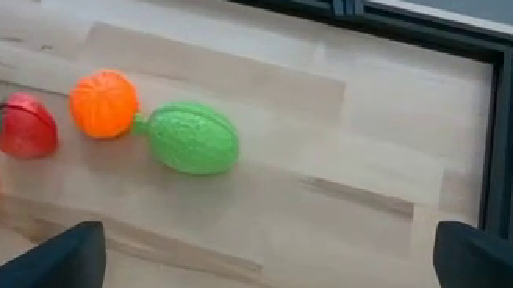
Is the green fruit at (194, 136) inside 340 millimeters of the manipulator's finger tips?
yes
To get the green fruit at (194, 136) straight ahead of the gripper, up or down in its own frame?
down
